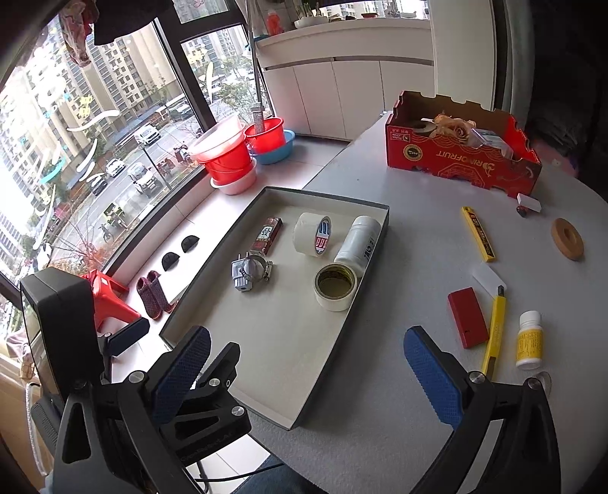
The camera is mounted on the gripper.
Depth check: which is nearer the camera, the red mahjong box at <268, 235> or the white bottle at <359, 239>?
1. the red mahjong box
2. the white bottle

2.

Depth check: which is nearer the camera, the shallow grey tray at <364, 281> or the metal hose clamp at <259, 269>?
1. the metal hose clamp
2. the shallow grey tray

2.

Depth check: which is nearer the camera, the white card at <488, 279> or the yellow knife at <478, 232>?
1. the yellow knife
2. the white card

2.

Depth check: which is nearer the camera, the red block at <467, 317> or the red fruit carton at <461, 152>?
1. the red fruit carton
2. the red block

2.

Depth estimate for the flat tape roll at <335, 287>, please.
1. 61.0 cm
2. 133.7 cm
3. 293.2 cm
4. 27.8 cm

4.

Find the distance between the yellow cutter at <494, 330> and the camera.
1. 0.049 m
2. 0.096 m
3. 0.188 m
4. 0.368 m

3.

